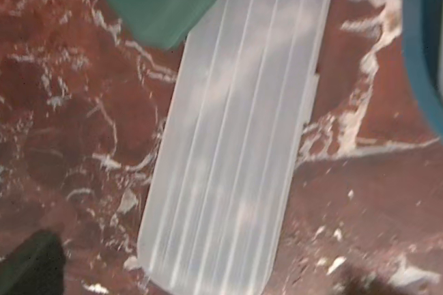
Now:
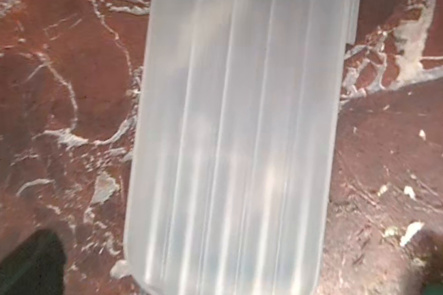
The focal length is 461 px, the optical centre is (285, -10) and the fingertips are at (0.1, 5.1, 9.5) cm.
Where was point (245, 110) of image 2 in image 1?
[230, 159]
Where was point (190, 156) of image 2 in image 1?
[190, 186]
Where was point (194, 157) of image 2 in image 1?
[192, 187]
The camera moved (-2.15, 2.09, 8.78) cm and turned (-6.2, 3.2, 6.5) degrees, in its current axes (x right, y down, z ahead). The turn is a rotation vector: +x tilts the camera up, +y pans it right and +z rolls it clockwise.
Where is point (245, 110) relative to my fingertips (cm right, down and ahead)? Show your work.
Match in image 1: (230, 159)
Lens distortion: small, but non-square pixels can throw off triangulation
Estimated depth ≈ 18.2 cm
Right of the camera ≈ -1.6 cm
Down from the camera ≈ 4.4 cm
From the fingertips = (right, down, depth) − fingertips = (-1.6, 4.4, 18.2) − (0.1, 5.1, 9.5) = (-1.7, -0.7, 8.7) cm
Between the fingers? no
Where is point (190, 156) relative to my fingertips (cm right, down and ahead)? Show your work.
Match in image 1: (190, 186)
Lens distortion: small, but non-square pixels can throw off triangulation
Estimated depth ≈ 18.3 cm
Right of the camera ≈ -3.8 cm
Down from the camera ≈ 6.1 cm
From the fingertips = (right, down, depth) − fingertips = (-3.8, 6.1, 18.3) − (0.1, 5.1, 9.5) = (-3.9, 1.0, 8.8) cm
Between the fingers? no
